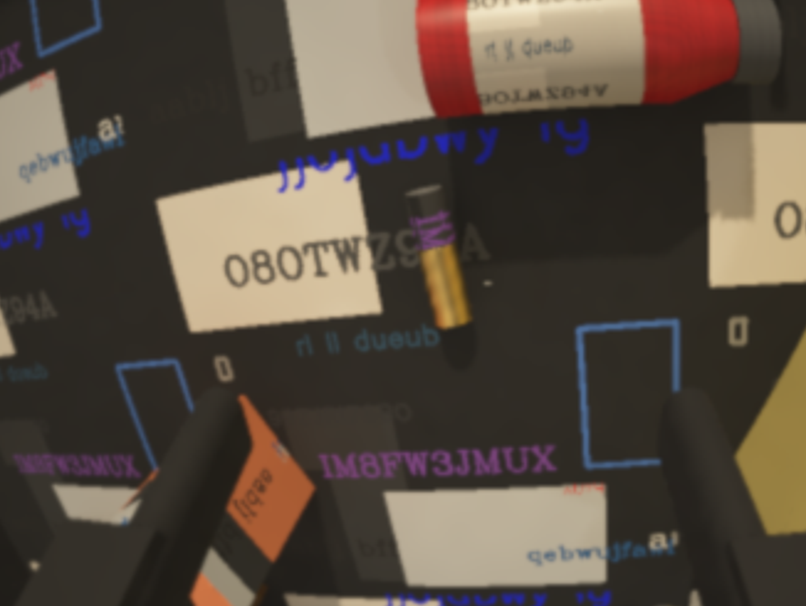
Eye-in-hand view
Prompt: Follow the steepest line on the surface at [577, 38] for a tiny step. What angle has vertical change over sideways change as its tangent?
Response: 3 deg

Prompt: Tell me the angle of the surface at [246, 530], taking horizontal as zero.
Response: 90 deg

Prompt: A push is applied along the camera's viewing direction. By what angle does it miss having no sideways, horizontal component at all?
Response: 23 deg

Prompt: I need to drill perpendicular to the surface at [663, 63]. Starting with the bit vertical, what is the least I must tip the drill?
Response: 26 deg

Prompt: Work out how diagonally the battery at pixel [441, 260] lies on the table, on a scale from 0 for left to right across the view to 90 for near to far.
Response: 75 deg

